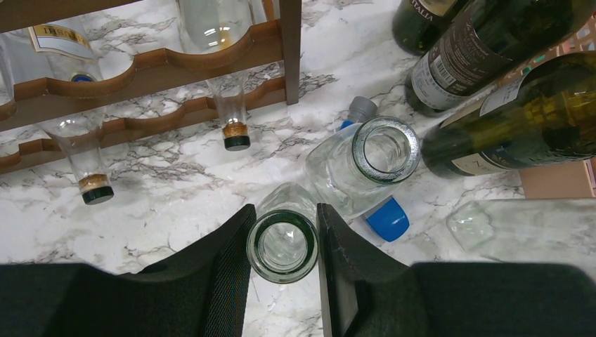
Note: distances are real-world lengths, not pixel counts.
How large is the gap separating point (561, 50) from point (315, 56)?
0.316m

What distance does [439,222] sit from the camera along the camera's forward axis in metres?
0.380

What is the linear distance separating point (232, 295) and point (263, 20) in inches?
13.88

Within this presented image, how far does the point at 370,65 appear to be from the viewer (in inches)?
15.78

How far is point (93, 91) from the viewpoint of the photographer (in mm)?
254

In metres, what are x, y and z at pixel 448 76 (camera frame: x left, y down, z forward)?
(-0.143, -0.093, 0.293)

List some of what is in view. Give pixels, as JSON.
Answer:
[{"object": "upright clear glass bottle", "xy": [283, 247]}]

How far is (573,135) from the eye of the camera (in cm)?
19.5

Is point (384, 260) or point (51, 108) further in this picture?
point (51, 108)

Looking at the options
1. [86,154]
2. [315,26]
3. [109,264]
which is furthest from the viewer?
[315,26]

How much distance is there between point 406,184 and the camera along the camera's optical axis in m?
0.384

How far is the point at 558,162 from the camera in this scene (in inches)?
8.84

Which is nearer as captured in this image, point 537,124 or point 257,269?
point 257,269

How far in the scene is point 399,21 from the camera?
377 mm

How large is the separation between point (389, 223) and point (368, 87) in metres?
0.177

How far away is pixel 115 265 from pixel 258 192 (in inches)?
7.68

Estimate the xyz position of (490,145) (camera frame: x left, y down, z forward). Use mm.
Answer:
(-160, -22, 254)

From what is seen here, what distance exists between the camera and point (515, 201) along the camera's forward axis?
35.7 cm
